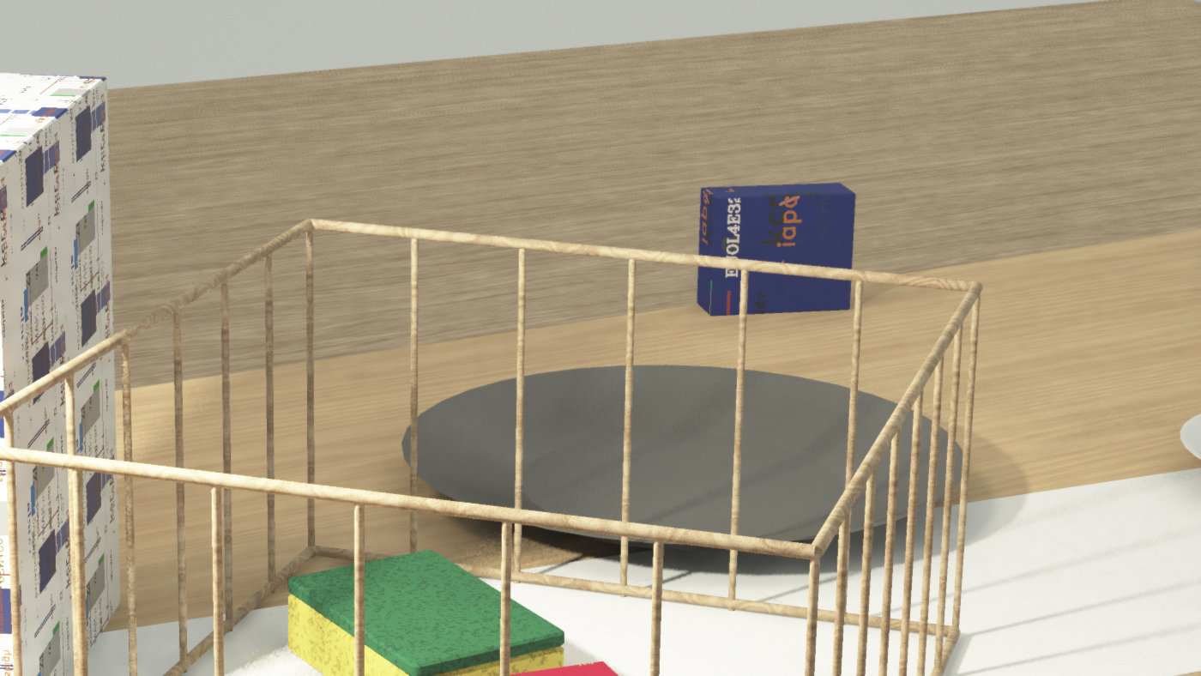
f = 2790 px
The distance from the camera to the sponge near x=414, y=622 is one hundred seven centimetres.
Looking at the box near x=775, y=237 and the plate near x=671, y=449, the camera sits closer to the plate.
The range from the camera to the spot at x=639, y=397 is one hundred forty-two centimetres.
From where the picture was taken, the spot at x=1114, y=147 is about five hundred forty-seven centimetres away.
